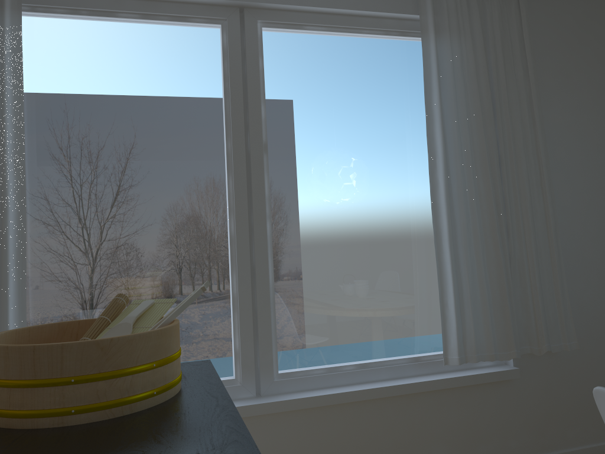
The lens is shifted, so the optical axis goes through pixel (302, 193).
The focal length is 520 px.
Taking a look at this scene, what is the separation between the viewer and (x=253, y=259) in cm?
258

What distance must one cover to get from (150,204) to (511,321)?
1.87 meters

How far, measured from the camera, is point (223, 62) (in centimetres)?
262

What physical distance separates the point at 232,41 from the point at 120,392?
2.04 m

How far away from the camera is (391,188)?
2.81 meters

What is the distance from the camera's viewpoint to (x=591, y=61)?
316 cm

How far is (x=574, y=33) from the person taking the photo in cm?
315

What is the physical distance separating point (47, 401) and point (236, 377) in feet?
5.45

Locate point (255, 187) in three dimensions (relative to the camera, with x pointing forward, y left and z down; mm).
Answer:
(2571, 231, -31)

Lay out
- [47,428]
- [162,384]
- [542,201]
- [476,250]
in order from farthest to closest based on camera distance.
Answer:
[542,201] → [476,250] → [162,384] → [47,428]

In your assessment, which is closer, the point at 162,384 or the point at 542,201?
the point at 162,384

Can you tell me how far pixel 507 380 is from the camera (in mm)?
2758

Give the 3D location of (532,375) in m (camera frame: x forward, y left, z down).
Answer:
(2.80, -1.23, 0.97)

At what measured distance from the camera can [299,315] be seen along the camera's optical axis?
259cm

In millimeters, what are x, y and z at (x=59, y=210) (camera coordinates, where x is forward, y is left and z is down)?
(2350, 1090, 73)

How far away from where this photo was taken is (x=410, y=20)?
2.92 metres

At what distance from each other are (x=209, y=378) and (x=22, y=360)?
41cm

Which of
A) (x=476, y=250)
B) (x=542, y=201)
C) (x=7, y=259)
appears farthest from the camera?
(x=542, y=201)

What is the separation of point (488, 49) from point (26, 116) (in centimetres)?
239

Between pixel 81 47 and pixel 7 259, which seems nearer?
pixel 7 259

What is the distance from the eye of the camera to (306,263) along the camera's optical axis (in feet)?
8.63

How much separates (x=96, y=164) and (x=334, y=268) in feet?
4.12

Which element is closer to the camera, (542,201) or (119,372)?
(119,372)
